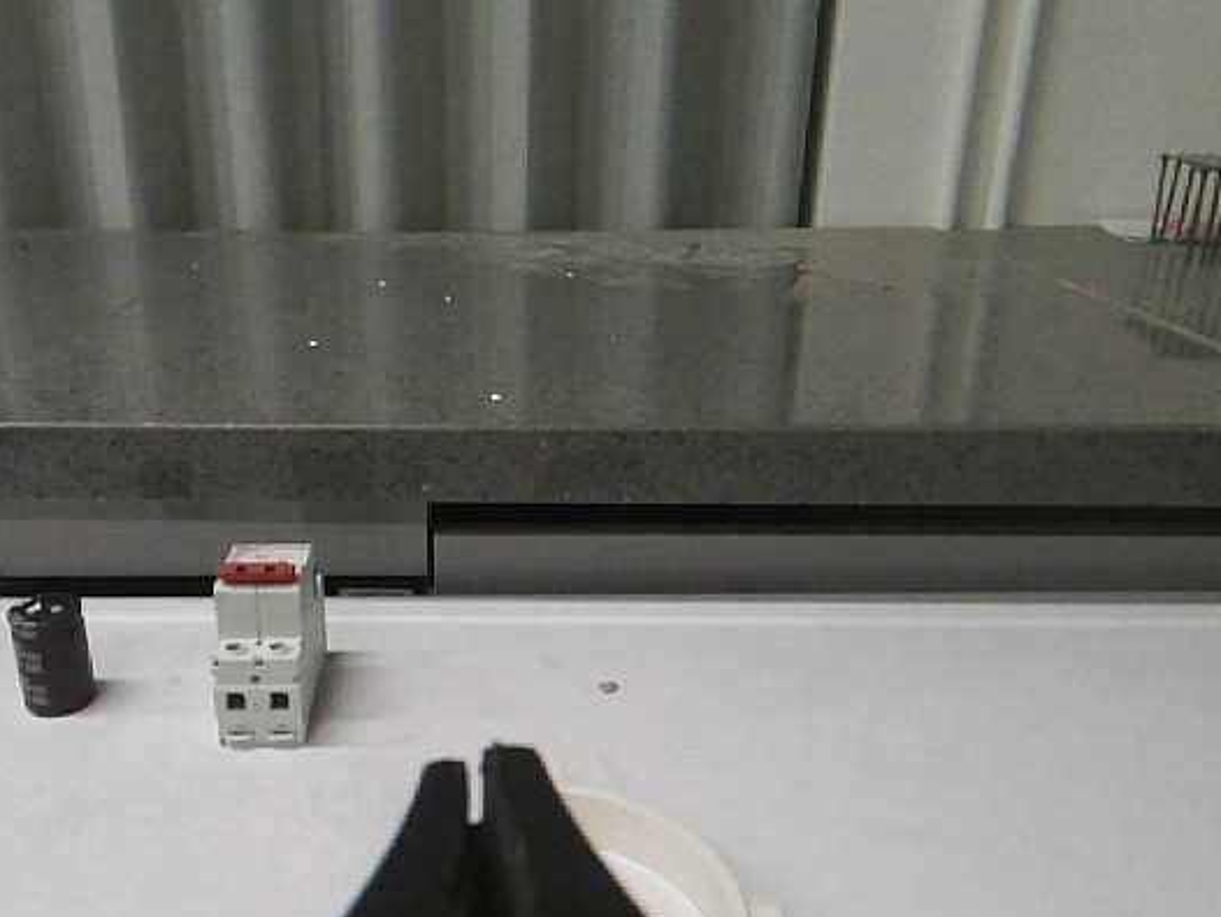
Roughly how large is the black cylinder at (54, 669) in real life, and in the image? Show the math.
Actual size ≈ 5.2 cm
Edges: (41, 595), (63, 714)
Size in pixels = √((63 − 41)² + (714 − 595)²) = 121 px
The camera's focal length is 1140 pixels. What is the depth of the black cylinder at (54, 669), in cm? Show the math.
Distance = focal length × actual size / size in pixels = 1140 × 5.2 / 121 = 49.0 cm
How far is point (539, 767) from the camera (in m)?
0.11
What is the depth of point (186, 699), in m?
0.51
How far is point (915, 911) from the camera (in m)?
0.38
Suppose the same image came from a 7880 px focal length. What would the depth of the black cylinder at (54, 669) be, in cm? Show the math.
Distance = focal length × actual size / size in pixels = 7880 × 5.2 / 121 = 338.6 cm
